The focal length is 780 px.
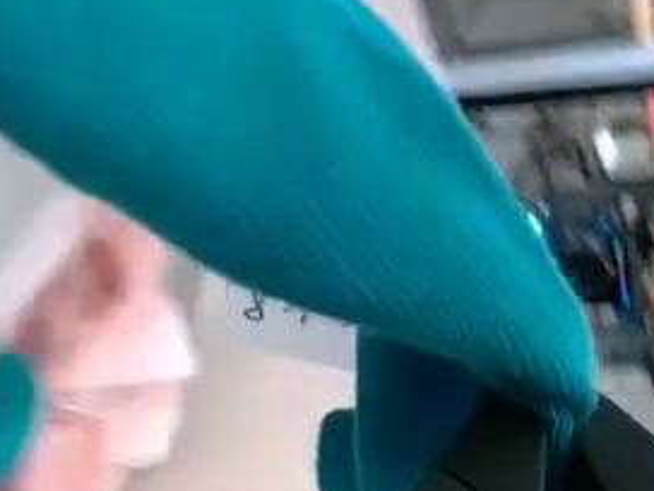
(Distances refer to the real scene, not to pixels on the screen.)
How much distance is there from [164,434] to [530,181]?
3214 millimetres

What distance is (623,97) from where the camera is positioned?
7.616 ft

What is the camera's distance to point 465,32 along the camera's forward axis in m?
3.022

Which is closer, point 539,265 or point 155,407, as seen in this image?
point 539,265

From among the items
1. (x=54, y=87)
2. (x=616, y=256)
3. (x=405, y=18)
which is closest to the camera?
(x=54, y=87)

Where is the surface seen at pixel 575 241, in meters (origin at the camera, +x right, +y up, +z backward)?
(1.124, 0.019, -3.390)

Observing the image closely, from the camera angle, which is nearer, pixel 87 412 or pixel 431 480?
pixel 431 480

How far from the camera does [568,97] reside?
7.861ft

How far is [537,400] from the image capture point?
0.087m

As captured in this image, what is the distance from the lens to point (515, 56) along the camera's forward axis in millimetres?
2511

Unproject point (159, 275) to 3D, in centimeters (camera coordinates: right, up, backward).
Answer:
(-8.9, -1.7, -44.9)

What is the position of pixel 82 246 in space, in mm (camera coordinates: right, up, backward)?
(-122, -1, -423)

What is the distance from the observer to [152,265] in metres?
0.429

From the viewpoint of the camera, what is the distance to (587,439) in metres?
0.078

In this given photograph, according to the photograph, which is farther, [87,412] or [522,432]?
[87,412]

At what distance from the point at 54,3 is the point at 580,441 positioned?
0.082m

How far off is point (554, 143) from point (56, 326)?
3.455 metres

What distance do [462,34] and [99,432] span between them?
2.784 meters

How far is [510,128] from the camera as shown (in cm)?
344.6

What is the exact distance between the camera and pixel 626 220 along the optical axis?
3.373 metres

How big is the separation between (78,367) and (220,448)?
148 mm

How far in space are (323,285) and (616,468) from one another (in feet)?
0.137

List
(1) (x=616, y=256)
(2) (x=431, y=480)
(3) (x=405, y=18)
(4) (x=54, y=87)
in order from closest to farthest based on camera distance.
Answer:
(2) (x=431, y=480), (4) (x=54, y=87), (3) (x=405, y=18), (1) (x=616, y=256)
